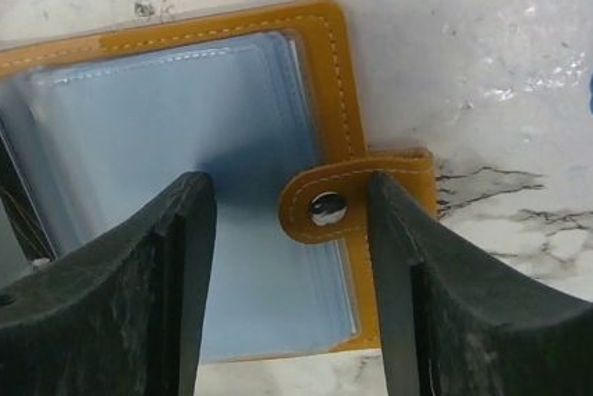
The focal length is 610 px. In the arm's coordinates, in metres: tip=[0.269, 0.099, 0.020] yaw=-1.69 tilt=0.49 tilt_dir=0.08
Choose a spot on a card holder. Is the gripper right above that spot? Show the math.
Card holder: pixel (217, 95)
Going straight down, the gripper lands at: (288, 185)
Error right in the picture ≈ -0.018 m
Error up in the picture ≈ 0.022 m
Picture right, in the arm's axes = (cos(yaw), sin(yaw)) = (cos(-1.69), sin(-1.69)) = (-0.119, -0.993)
Picture up, in the arm's axes = (-sin(yaw), cos(yaw)) = (0.993, -0.119)
Move = error right * picture right + error up * picture up = -0.018 * (-0.119, -0.993) + 0.022 * (0.993, -0.119) = (0.024, 0.015) m
Target = tip + move = (0.269, 0.099) + (0.024, 0.015) = (0.293, 0.114) m
Length of the move = sqrt(0.024^2 + 0.015^2) = 0.028 m
Lined up (within 0.02 m)? 0.028 >= 0.02, so no
